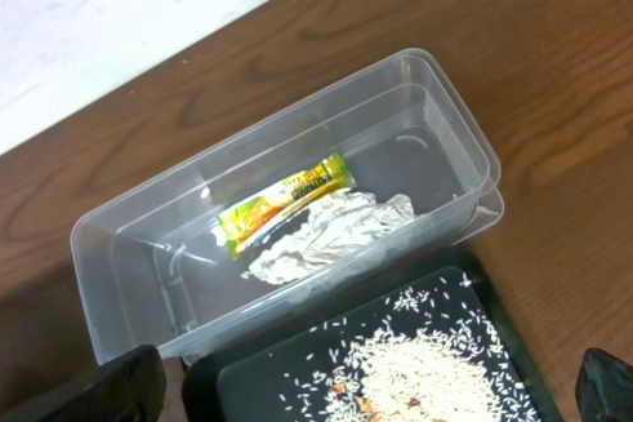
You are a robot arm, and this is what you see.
**How much should the claw move across and up or down to aim at the black tray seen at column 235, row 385?**
left by 4.7 inches / down by 8.3 inches

**Still short of the black tray after the jaws advance 10 inches straight ahead?**
no

